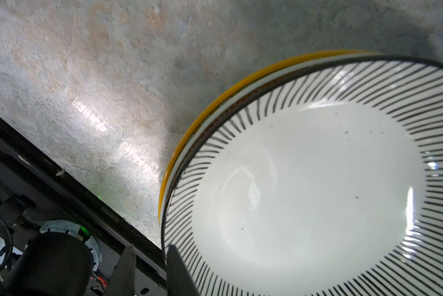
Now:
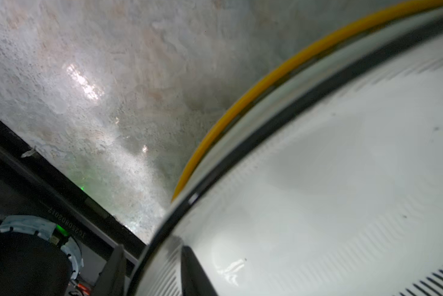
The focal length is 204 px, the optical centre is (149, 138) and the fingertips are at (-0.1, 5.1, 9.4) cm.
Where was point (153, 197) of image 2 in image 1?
[151, 199]
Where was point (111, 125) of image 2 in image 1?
[117, 148]
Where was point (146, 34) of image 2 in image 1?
[136, 87]
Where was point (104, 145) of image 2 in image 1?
[113, 162]
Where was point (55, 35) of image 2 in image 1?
[78, 93]
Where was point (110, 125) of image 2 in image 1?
[116, 148]
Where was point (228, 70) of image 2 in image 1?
[191, 105]
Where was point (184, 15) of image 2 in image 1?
[159, 75]
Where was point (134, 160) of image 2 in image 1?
[135, 172]
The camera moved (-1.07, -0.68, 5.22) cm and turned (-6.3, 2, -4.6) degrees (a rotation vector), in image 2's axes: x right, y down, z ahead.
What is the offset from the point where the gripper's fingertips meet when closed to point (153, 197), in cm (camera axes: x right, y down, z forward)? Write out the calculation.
Match in image 1: (151, 199)
Lens distortion: small
Without the rotation = (151, 199) rotated by (6.3, -2, 4.6) degrees = (140, 175)
Disparity in y = 175 - 197 = -22 px
Pixels from centre = 175 - 138 = 37 px
Depth = (focal length * move down - pixels from centre * move ahead) / disparity = (204 * (-0.68) - 37 * 5.22) / (-22) = (-138.72 - 193.14) / (-22) = -331.86 / (-22) = 15.1 cm
Right of the camera: about 0.3 cm
Down from the camera: about 4.1 cm
Offset = (right, down, depth) - fingertips = (0.3, 4.1, 15.1) - (-0.1, 5.1, 9.4) = (0.4, -1.0, 5.7) cm
Between the fingers? no
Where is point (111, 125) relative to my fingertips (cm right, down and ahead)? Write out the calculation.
Match in image 1: (117, 148)
Lens distortion: small
Without the rotation = (117, 148) rotated by (6.3, -2, 4.6) degrees = (110, 123)
Disparity in y = 123 - 125 = -2 px, too small to triangulate
Depth by eye: about 12.1 cm
Right of the camera = (x - centre x) * depth / focal length = (111 - 149) * 12.1 / 204 = -2.3 cm
Down from the camera = (y - centre y) * depth / focal length = (125 - 138) * 12.1 / 204 = -0.8 cm
Offset = (right, down, depth) - fingertips = (-2.3, -0.8, 12.1) - (-0.1, 5.1, 9.4) = (-2.2, -5.9, 2.7) cm
Between the fingers? no
